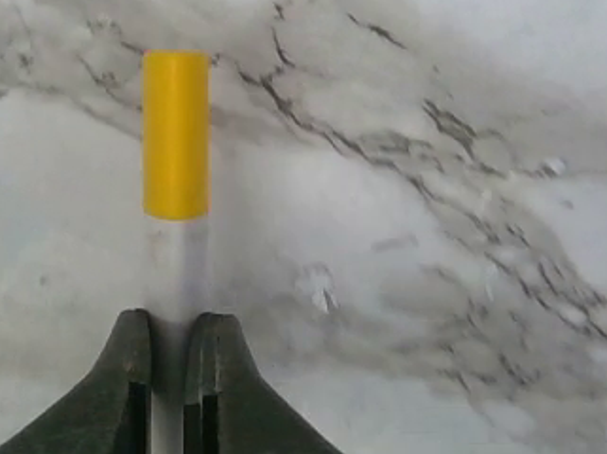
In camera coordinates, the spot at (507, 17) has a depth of 16.8 cm.
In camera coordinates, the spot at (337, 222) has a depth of 17.3 cm.
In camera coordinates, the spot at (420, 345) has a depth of 18.1 cm.
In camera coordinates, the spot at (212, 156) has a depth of 16.8 cm.
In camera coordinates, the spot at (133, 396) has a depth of 9.7 cm.
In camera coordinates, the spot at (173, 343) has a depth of 13.9 cm.
